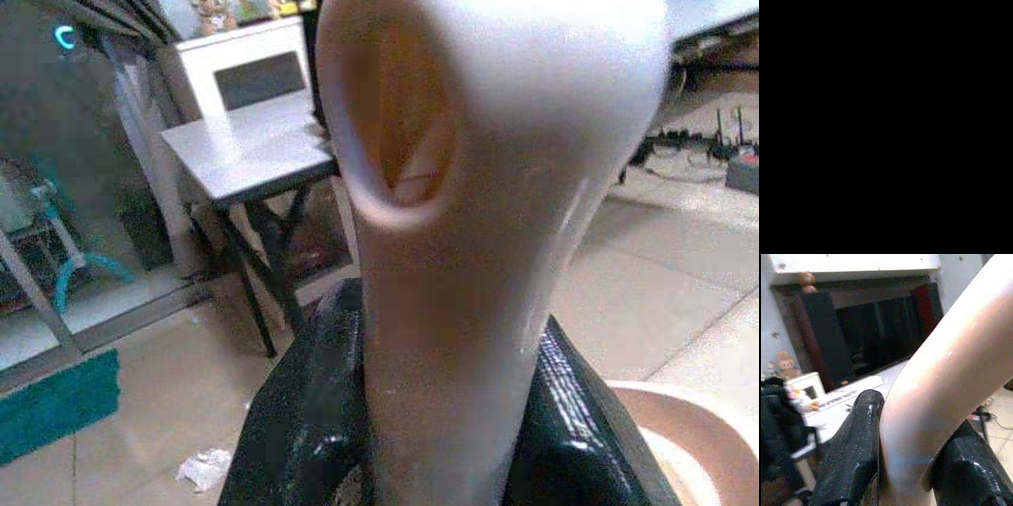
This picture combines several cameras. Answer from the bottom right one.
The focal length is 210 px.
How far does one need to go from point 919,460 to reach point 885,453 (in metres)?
0.01

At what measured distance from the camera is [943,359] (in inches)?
2.26

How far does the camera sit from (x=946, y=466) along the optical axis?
61 millimetres

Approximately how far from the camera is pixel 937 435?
0.200 ft

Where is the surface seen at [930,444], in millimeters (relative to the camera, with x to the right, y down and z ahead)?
(12, 19, 62)

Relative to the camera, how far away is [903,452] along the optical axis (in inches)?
2.48

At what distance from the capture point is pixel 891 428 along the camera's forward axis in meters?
0.06

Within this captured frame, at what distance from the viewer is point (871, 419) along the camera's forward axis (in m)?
0.07

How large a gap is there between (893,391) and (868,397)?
19 millimetres

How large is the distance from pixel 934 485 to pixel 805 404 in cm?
76.8

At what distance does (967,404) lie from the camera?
6.0 centimetres

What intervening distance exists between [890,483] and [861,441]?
2.1 centimetres

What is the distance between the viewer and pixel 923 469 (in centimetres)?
6.5

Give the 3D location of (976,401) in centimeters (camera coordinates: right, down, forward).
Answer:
(2.5, 0.6, 6.1)

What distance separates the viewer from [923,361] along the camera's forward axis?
0.06m

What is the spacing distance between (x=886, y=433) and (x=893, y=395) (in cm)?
1.2

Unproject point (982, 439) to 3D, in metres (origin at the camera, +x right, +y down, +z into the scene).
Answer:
(0.028, 0.018, 0.064)

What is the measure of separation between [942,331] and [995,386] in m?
0.02
